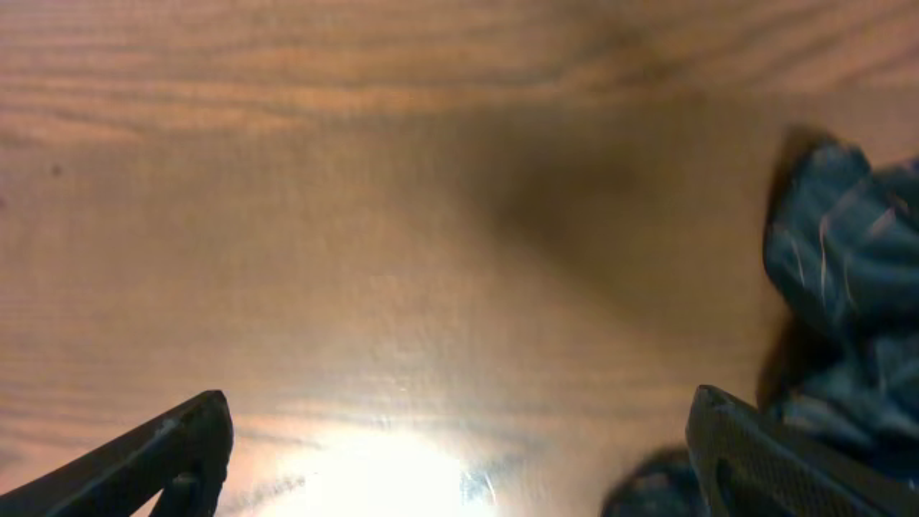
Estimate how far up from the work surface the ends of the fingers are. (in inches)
5.7 in
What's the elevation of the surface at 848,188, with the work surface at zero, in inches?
0.6 in
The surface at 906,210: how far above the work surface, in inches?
0.6 in
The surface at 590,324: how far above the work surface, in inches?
0.0 in
